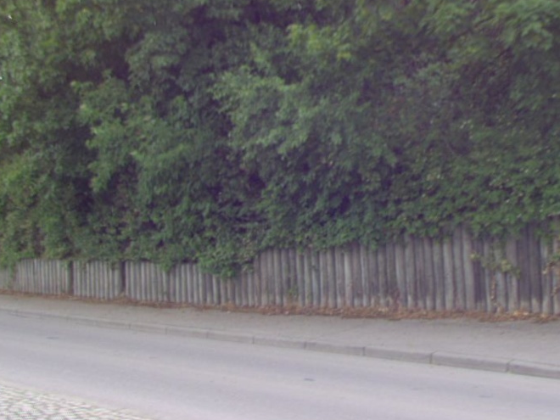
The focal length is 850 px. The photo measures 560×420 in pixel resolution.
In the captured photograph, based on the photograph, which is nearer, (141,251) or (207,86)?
(207,86)

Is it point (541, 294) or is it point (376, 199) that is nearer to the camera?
point (541, 294)

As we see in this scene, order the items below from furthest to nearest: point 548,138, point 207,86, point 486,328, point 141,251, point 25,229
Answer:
point 25,229, point 141,251, point 207,86, point 548,138, point 486,328

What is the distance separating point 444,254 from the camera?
12689 millimetres

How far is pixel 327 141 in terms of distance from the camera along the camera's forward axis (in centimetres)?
1200

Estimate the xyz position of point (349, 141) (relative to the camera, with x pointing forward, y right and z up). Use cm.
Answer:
(1220, 101, 96)

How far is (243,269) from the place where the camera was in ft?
49.7

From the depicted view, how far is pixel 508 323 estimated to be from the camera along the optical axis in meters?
11.3

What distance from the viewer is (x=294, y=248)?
1444cm

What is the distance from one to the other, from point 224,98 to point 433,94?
3988 mm

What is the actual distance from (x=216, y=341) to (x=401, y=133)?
4056 millimetres

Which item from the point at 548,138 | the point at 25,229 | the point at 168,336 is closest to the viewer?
the point at 548,138

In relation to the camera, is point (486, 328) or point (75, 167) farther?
point (75, 167)

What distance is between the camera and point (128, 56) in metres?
16.6

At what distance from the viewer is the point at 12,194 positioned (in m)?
19.6

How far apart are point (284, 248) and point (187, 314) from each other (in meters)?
2.01

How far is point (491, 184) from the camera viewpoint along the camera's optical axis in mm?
11996

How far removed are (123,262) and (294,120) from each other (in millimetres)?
6314

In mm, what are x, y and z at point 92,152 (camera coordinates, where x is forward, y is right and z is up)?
(17689, -3827, 1141)

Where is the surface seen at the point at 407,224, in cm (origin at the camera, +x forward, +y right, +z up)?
(1277, 196, -21)

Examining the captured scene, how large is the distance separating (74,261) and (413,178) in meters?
8.84

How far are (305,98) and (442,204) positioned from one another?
2.55 meters

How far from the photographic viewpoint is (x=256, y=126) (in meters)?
13.2
